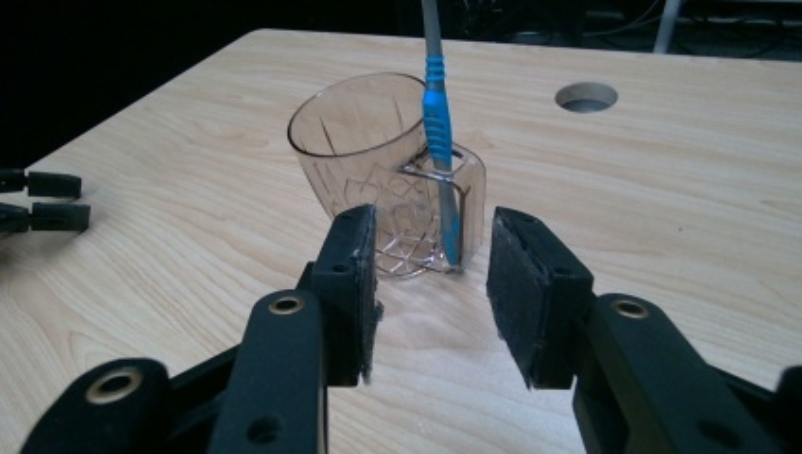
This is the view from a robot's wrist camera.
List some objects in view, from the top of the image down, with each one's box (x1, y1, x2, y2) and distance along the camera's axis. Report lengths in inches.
- blue toothbrush: [422, 0, 460, 267]; 7.0 in
- clear brown plastic cup: [288, 74, 486, 276]; 10.5 in

